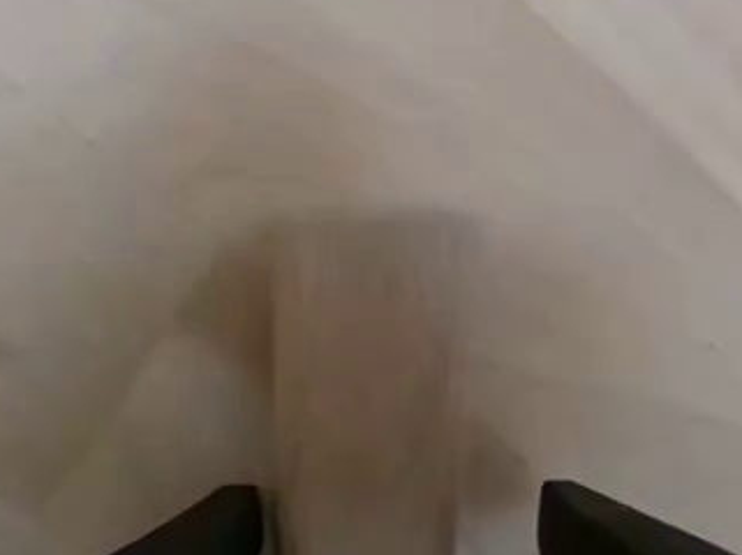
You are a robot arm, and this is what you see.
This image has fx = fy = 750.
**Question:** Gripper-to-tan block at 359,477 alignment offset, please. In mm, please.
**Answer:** 6mm to the left and 8mm up.

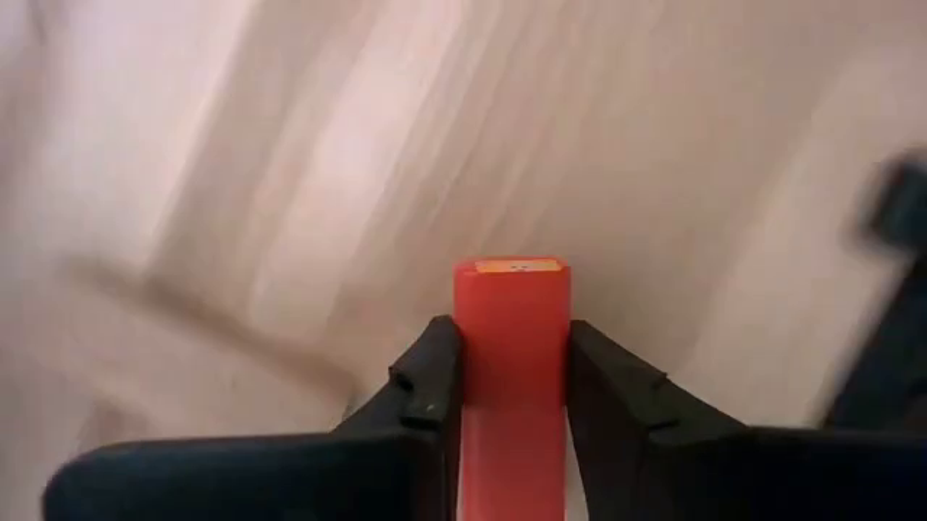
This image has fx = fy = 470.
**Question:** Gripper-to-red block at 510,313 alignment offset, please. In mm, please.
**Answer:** 2mm to the left and 15mm up.

